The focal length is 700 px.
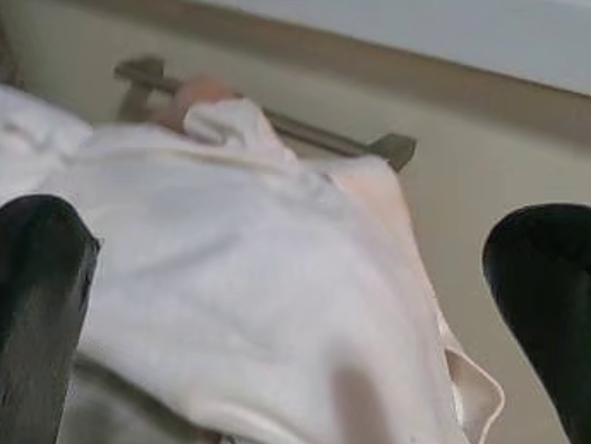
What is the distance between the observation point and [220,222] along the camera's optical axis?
240 mm

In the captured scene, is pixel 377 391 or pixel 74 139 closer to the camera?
pixel 377 391

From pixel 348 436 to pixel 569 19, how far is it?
0.198 m

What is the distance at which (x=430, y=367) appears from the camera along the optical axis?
250 mm

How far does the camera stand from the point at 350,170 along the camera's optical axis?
327 mm

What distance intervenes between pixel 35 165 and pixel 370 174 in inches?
6.01

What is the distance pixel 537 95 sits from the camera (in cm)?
31.5

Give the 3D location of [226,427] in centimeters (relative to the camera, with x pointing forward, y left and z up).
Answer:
(19.5, 2.0, -5.8)

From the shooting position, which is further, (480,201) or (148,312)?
(480,201)

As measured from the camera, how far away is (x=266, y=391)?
191mm

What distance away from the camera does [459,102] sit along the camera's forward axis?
1.115 feet

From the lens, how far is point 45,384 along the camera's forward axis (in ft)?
0.268

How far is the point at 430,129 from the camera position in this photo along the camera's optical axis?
35.6cm

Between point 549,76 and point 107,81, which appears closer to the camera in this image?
point 549,76

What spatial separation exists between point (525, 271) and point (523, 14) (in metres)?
0.232

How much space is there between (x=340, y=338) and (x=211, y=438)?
0.050 m

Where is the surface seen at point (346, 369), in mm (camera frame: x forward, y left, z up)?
(207, -14, -43)

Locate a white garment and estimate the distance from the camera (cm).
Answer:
(211,273), 22.1 cm
